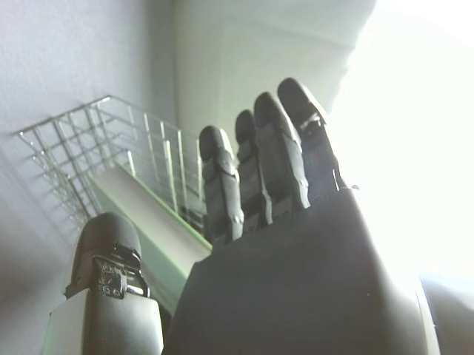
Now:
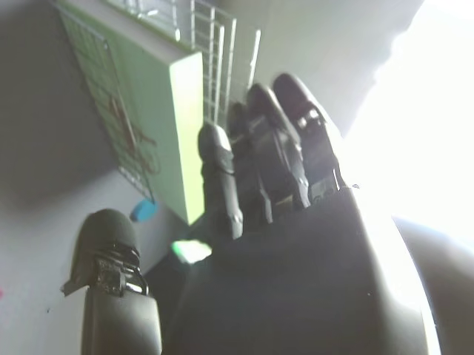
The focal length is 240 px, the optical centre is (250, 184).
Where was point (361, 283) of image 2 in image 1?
on the gripper
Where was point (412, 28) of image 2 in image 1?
[336, 108]
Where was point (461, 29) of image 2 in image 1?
[376, 106]
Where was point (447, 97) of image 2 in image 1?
[379, 156]
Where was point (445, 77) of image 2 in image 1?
[373, 142]
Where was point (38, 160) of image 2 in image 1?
[14, 260]
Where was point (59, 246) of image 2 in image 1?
[37, 333]
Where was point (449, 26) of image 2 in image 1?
[365, 104]
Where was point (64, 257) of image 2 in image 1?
[43, 342]
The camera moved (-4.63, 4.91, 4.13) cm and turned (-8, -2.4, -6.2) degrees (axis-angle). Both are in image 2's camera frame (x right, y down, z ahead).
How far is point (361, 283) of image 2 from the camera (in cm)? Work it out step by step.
Match in image 1: it moves with the camera, so can't triangulate
Depth ≈ 5.5 cm
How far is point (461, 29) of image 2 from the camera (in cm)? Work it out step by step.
Match in image 1: (376, 106)
Lens distortion: too large to triangulate
Depth ≈ 28.2 cm
